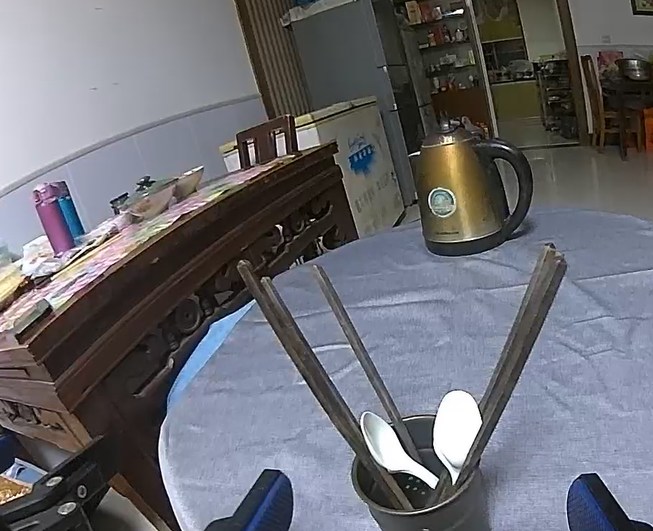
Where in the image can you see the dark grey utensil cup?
(430, 529)
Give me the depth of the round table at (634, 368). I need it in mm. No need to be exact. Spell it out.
three hundred sixty-five millimetres
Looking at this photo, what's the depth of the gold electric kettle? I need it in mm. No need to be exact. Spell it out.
seven hundred fifteen millimetres
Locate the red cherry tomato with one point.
no red cherry tomato in this image
